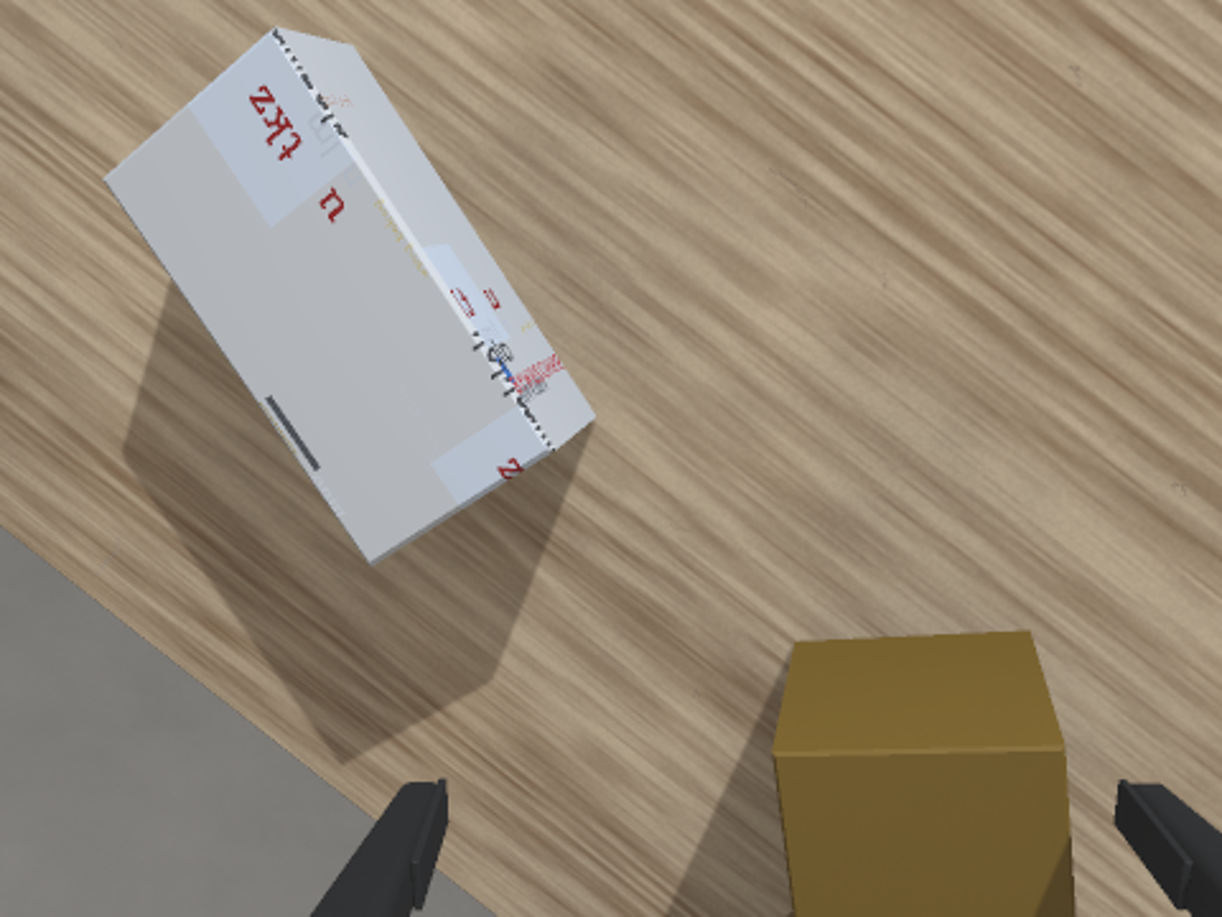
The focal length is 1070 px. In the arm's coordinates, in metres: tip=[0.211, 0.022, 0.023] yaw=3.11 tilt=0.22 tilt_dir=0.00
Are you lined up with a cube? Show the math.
Cube: pixel (922, 780)
Where the gripper would land: (811, 633)
Error right in the picture: about 0.017 m
Error up in the picture: about -0.002 m
Picture right, in the arm's axes = (cos(yaw), sin(yaw)) = (cos(3.11), sin(3.11)) = (-1.000, 0.032)
Picture up, in the arm's axes = (-sin(yaw), cos(yaw)) = (-0.032, -1.000)
Move = error right * picture right + error up * picture up = 0.017 * (-1.000, 0.032) + (-0.002) * (-0.032, -1.000) = (-0.017, 0.003) m
Target = tip + move = (0.211, 0.022) + (-0.017, 0.003) = (0.194, 0.025) m
Length of the move = sqrt((-0.017)^2 + 0.003^2) = 0.017 m
Lined up (within 0.02 m)? 0.017 < 0.02, so yes
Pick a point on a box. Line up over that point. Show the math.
Box: pixel (347, 289)
Where the gripper would land: (811, 633)
Error right in the picture: about -0.064 m
Error up in the picture: about 0.056 m
Picture right, in the arm's axes = (cos(yaw), sin(yaw)) = (cos(3.11), sin(3.11)) = (-1.000, 0.032)
Picture up, in the arm's axes = (-sin(yaw), cos(yaw)) = (-0.032, -1.000)
Move = error right * picture right + error up * picture up = -0.064 * (-1.000, 0.032) + 0.056 * (-0.032, -1.000) = (0.062, -0.058) m
Target = tip + move = (0.211, 0.022) + (0.062, -0.058) = (0.273, -0.036) m
Length of the move = sqrt(0.062^2 + (-0.058)^2) = 0.085 m
Lined up before moving (within 0.02 m)? 0.085 >= 0.02, so no
